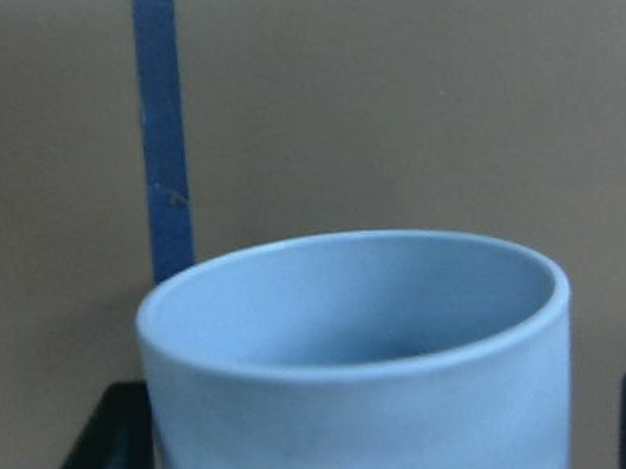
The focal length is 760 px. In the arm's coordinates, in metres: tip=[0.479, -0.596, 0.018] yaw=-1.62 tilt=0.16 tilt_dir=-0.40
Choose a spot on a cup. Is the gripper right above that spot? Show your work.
Cup: pixel (348, 372)
Spot straight below the gripper: (380, 395)
Offset right in the picture: about -0.011 m
Offset up in the picture: about 0.021 m
Picture right, in the arm's axes = (cos(yaw), sin(yaw)) = (cos(-1.62), sin(-1.62)) = (-0.049, -0.999)
Picture up, in the arm's axes = (-sin(yaw), cos(yaw)) = (0.999, -0.049)
Move = offset right * picture right + offset up * picture up = -0.011 * (-0.049, -0.999) + 0.021 * (0.999, -0.049) = (0.022, 0.010) m
Goal = tip + move = (0.479, -0.596) + (0.022, 0.010) = (0.501, -0.586) m
Length of the move = sqrt(0.022^2 + 0.010^2) = 0.024 m
Lined up (within 0.02 m)? 0.024 >= 0.02, so no
